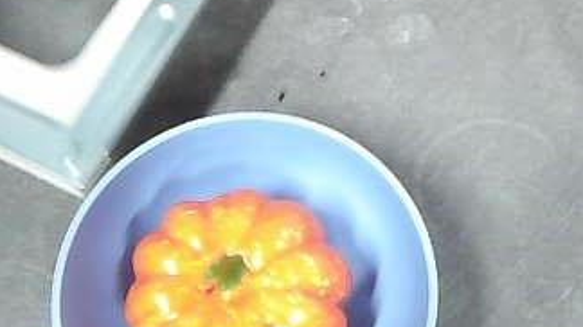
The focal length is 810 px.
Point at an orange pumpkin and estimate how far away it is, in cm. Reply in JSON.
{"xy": [238, 291], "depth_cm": 28.3}
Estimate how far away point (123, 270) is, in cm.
32.0
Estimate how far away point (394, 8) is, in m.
0.385
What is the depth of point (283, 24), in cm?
38.5
